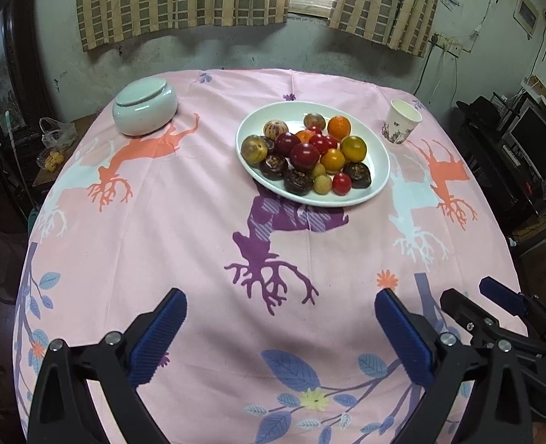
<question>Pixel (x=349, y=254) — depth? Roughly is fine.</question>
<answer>29cm</answer>
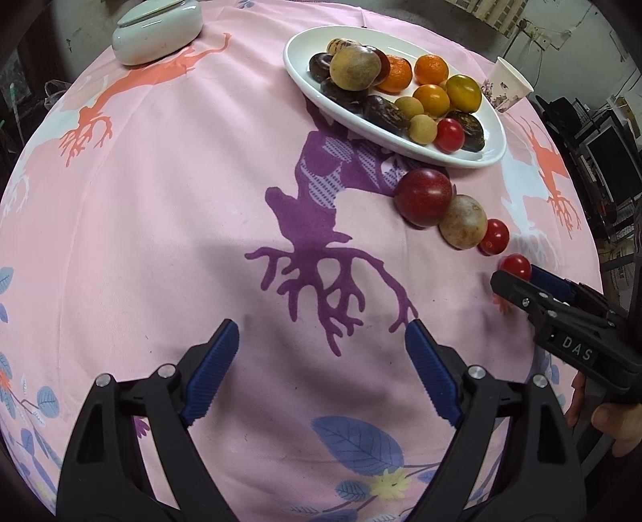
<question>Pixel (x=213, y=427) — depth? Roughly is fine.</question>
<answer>11cm</answer>
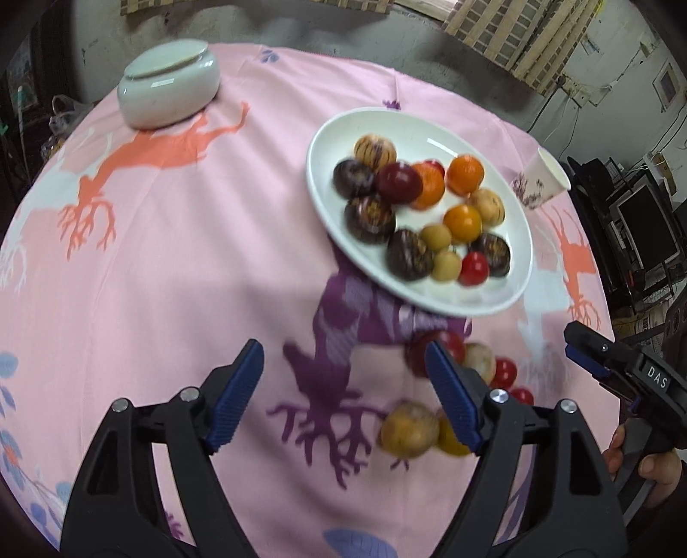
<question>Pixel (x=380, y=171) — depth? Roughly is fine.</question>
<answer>20cm</answer>
